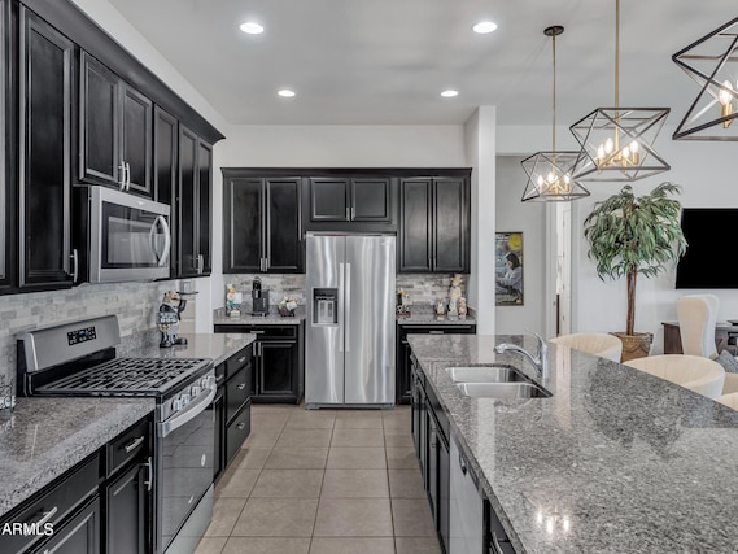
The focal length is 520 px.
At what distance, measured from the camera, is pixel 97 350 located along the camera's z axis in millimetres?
2768

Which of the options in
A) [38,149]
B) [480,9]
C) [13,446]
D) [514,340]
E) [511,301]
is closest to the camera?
[13,446]

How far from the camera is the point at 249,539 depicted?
2.74m

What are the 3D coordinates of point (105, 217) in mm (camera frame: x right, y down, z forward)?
(-1144, -259, 2300)

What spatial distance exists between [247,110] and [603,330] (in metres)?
4.45

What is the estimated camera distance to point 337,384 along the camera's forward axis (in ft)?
16.9

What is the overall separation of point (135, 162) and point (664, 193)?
16.2 feet

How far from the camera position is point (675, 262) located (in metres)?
5.68

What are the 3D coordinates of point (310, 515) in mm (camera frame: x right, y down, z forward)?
(-332, 1360, 2996)

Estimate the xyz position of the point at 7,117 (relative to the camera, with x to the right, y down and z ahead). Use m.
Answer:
(-1.20, -0.53, 1.76)

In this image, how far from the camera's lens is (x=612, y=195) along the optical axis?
5.70 meters

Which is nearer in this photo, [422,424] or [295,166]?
[422,424]

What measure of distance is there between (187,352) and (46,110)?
5.54ft

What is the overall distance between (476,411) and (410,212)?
375cm

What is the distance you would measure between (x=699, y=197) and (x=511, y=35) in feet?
11.9

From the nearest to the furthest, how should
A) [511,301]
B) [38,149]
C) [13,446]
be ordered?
[13,446] < [38,149] < [511,301]

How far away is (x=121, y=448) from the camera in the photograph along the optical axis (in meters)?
1.95

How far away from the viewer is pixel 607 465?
138cm

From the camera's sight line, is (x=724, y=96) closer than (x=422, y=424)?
Yes

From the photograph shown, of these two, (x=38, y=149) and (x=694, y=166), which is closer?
(x=38, y=149)

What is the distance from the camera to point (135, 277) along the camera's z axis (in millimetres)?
2585

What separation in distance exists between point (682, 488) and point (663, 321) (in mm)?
5173

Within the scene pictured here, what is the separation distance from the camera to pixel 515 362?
2866mm
